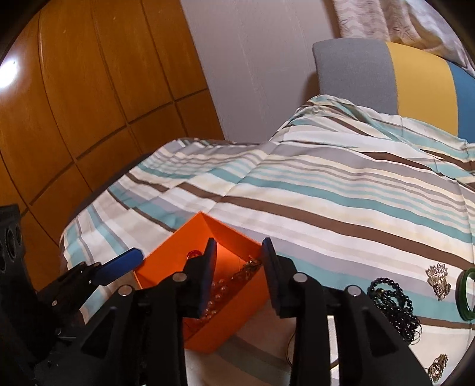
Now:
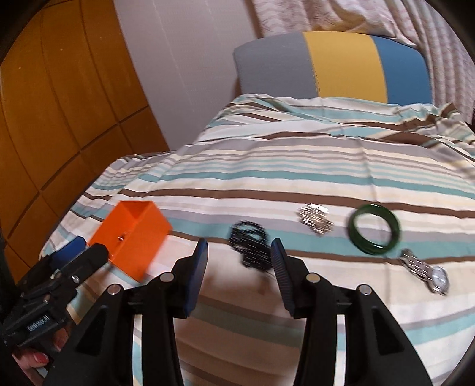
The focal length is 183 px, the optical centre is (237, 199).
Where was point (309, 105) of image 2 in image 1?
[390, 122]
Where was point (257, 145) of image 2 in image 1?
[367, 164]
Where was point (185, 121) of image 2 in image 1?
[247, 111]
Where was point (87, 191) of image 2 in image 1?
[131, 172]
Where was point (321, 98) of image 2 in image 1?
[401, 117]
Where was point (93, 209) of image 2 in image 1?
[139, 197]
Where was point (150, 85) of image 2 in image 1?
[211, 68]
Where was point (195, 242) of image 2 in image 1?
hidden
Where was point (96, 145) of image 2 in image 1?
[147, 121]
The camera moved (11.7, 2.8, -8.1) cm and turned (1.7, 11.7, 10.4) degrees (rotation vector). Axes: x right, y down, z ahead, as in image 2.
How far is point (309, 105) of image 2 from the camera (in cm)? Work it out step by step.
Match in image 1: (390, 122)
Lens distortion: too large to triangulate
Depth ~ 68.3 cm
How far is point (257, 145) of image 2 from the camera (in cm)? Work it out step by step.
Match in image 1: (367, 164)
Lens distortion: too large to triangulate
Depth ~ 39.2 cm
